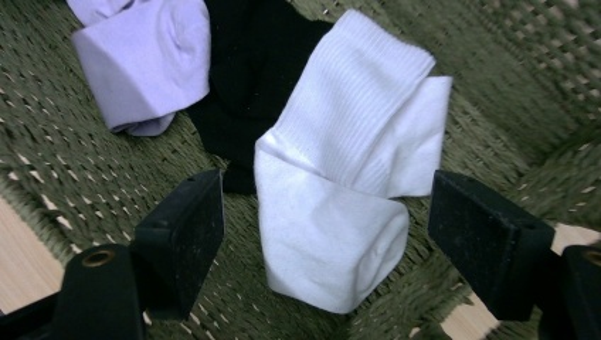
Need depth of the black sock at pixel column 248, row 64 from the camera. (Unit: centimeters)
21.1 centimeters

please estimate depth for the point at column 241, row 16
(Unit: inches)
8.5 inches

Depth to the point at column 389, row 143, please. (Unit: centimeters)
18.9 centimeters

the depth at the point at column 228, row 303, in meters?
0.185 meters

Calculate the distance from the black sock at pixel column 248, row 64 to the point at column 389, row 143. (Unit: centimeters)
10.8 centimeters

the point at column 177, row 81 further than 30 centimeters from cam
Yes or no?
no

